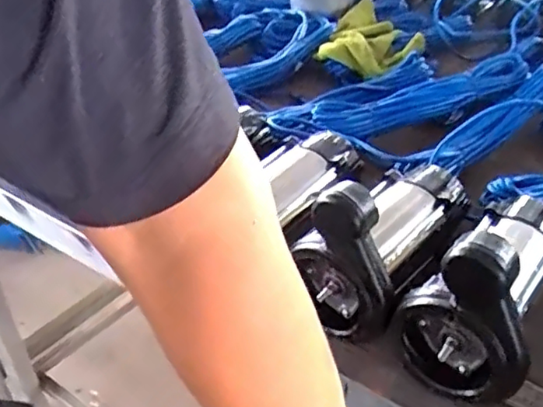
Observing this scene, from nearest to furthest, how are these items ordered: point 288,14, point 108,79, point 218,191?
1. point 108,79
2. point 218,191
3. point 288,14

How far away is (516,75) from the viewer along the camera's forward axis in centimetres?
98.1

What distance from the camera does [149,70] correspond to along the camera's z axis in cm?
23.4

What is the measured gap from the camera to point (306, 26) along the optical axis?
48.65 inches

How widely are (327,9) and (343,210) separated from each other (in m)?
0.84

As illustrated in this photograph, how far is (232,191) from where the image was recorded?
25.5 cm

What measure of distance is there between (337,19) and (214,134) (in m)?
1.07

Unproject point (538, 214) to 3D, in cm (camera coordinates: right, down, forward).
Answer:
(28.8, 1.2, 63.5)

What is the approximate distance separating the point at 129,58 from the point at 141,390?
1.56 m

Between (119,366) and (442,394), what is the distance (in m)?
1.31

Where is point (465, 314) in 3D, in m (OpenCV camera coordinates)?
(0.163, 0.093, 0.496)

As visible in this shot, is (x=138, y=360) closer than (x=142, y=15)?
No

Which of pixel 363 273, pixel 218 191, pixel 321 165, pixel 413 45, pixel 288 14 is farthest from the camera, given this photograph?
pixel 288 14

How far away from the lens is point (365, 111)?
0.94 meters

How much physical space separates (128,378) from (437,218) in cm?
124.3

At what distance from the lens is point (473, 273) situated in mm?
474

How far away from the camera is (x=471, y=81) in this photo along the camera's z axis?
3.064 ft

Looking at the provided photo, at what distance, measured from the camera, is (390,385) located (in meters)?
0.56

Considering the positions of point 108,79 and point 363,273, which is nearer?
point 108,79

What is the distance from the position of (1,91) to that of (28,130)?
17 millimetres

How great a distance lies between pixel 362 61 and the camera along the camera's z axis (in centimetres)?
113.5

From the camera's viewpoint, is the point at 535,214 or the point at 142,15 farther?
the point at 535,214

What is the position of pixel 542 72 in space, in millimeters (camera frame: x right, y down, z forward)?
(435, -210, 950)
